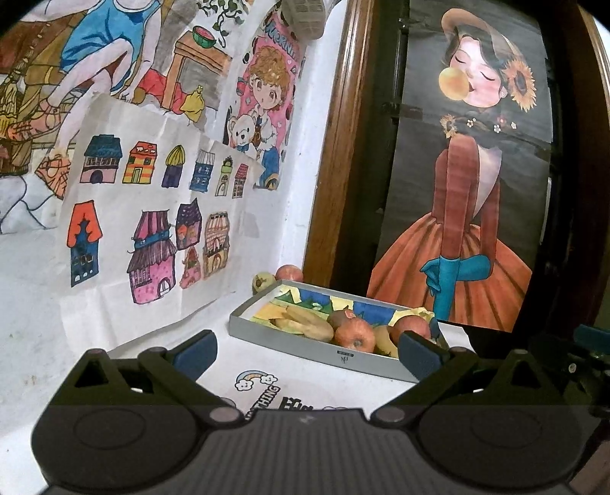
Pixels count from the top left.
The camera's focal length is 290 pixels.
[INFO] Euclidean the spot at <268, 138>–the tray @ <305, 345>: 0.389m.
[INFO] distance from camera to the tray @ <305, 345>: 0.386m.
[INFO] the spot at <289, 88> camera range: 0.526m.
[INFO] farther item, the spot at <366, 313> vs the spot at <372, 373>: The spot at <366, 313>.
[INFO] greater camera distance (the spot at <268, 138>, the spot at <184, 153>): The spot at <268, 138>.
